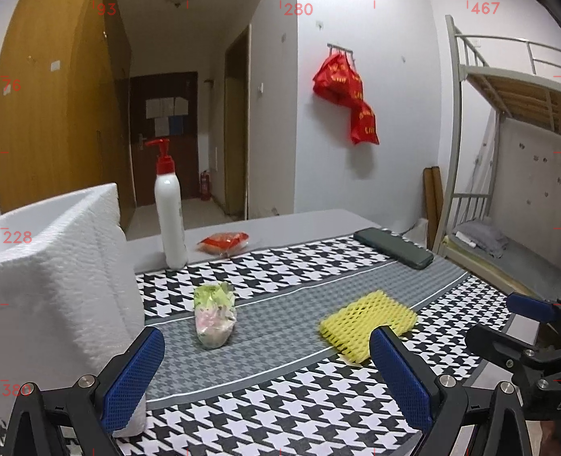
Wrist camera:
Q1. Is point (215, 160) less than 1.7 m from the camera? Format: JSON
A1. {"result": false}

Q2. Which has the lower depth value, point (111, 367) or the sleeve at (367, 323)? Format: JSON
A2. {"result": "point (111, 367)"}

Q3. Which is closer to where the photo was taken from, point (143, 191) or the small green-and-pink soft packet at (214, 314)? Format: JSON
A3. {"result": "small green-and-pink soft packet at (214, 314)"}

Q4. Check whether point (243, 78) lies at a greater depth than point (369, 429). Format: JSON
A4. {"result": true}

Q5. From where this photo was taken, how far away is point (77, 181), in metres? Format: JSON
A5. {"result_m": 1.06}

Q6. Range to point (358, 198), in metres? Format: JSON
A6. {"result_m": 1.71}

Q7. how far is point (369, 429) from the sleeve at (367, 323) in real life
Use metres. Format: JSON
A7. {"result_m": 0.12}

